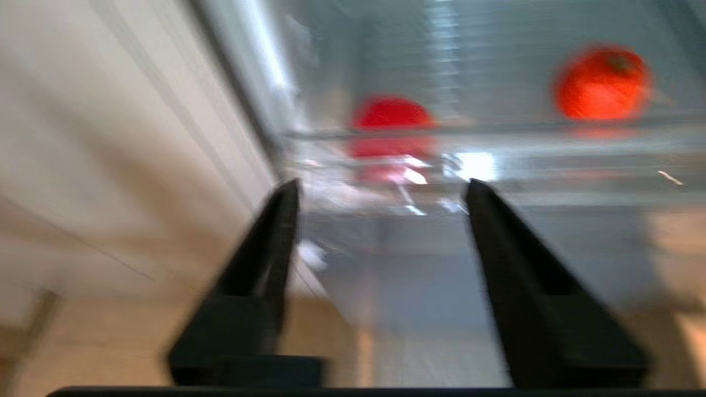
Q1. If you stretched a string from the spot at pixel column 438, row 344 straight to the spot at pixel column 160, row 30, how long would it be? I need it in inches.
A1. Roughly 39.7 in.

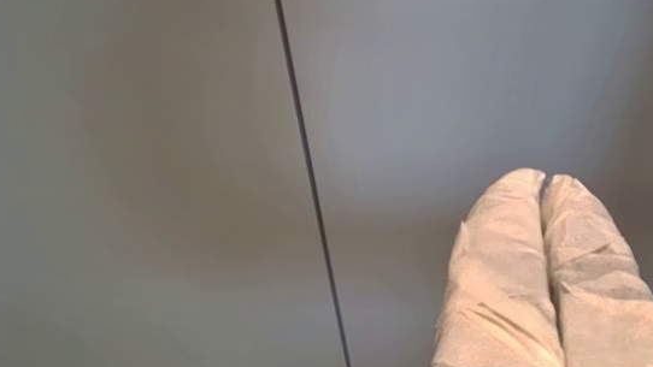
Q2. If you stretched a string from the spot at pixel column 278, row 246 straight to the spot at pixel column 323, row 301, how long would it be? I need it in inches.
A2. Roughly 3.3 in.

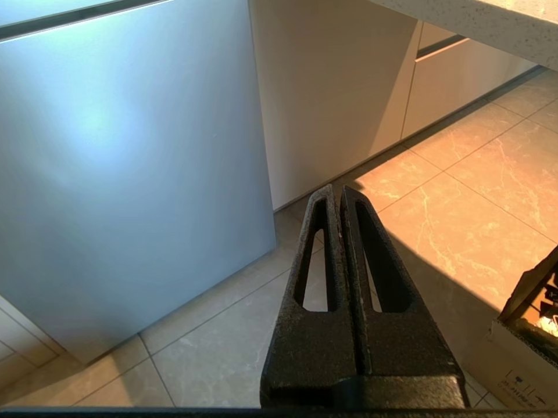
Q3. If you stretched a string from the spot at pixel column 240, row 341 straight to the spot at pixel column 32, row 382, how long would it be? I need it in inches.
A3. Roughly 20.7 in.

